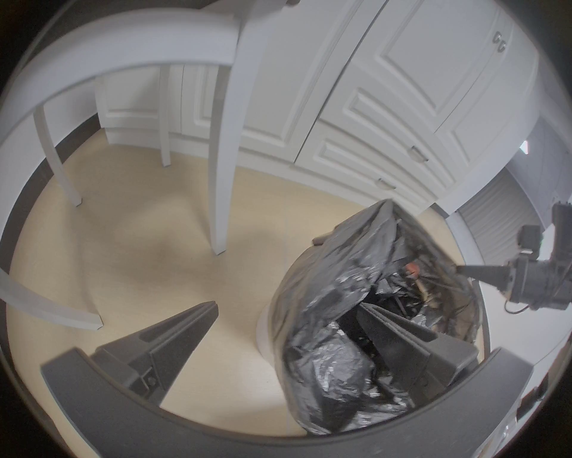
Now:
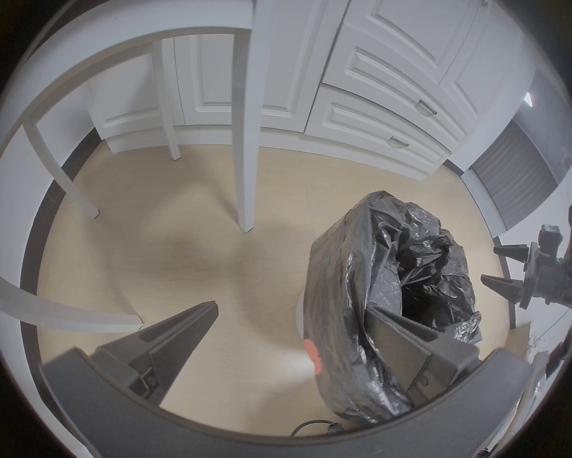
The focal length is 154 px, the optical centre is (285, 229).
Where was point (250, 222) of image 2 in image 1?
[221, 244]
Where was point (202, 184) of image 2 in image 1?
[184, 196]
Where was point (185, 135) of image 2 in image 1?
[180, 143]
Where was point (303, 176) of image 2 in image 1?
[286, 205]
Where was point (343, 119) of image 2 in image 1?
[334, 156]
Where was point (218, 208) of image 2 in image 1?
[194, 224]
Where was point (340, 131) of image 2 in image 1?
[330, 167]
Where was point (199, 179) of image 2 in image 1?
[183, 190]
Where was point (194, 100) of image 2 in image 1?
[194, 111]
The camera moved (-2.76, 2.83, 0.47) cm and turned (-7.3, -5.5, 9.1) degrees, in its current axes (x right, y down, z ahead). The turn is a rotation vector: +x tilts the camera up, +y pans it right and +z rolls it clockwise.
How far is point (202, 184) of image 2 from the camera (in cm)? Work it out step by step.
Match in image 1: (184, 196)
Lens distortion: too large to triangulate
Depth: about 40.3 cm
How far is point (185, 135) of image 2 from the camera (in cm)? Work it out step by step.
Match in image 1: (180, 143)
Lens distortion: too large to triangulate
Depth: about 43.2 cm
